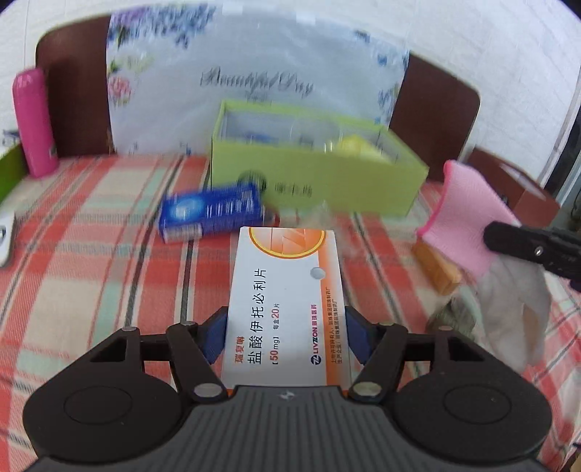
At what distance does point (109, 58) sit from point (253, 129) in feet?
0.90

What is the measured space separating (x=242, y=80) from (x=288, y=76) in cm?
7.0

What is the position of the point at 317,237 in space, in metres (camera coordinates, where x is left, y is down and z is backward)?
(-0.020, -0.006, -0.174)

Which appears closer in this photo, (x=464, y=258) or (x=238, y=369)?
(x=238, y=369)

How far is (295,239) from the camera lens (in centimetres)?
17.2

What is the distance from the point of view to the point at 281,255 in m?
0.16

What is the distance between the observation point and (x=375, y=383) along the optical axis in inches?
2.49

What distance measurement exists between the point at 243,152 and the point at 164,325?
190mm

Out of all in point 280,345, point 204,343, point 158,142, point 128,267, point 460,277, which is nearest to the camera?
point 204,343

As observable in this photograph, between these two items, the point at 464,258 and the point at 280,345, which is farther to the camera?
the point at 464,258

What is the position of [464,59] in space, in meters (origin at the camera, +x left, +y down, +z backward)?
(-0.357, -0.374, -0.353)

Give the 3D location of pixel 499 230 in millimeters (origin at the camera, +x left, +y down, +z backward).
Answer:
(-129, -10, -127)

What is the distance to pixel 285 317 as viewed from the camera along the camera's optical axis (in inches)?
5.34

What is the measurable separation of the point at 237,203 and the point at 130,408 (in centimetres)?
24.3

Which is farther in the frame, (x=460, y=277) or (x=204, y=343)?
(x=460, y=277)

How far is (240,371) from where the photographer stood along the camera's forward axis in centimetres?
11.6

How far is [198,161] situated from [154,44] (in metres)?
0.21

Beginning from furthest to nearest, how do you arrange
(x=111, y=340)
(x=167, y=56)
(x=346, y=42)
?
1. (x=346, y=42)
2. (x=167, y=56)
3. (x=111, y=340)

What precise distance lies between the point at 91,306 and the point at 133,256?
7.0 centimetres

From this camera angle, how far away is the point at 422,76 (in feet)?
1.20

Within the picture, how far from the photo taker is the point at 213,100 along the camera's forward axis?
36.4 centimetres

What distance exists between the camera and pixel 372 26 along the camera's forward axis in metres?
0.32

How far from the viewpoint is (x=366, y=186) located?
12.88 inches
